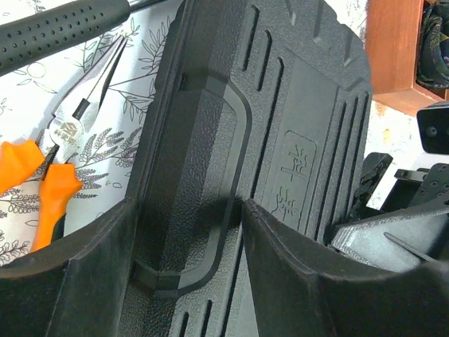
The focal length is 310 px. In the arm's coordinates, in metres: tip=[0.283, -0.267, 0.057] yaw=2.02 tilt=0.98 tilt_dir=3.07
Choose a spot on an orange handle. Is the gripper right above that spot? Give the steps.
Orange handle: at (60, 184)
Spot straight below the gripper: (188, 205)
Gap right in the image ≈ -0.050 m
Gap up in the image ≈ 0.011 m
Image right, in the arm's axes = (cos(yaw), sin(yaw)) = (cos(2.02), sin(2.02)) = (-0.434, 0.901)
Image up, in the arm's axes = (-sin(yaw), cos(yaw)) = (-0.901, -0.434)
Move = gap right * image right + gap up * image up = -0.050 * (-0.434, 0.901) + 0.011 * (-0.901, -0.434) = (0.012, -0.050) m
Target = tip + move = (0.283, -0.267) + (0.012, -0.050) = (0.295, -0.317) m
Distance to move = sqrt(0.012^2 + (-0.050)^2) = 0.051 m
Lined up (within 0.02 m)? 0.051 >= 0.02, so no
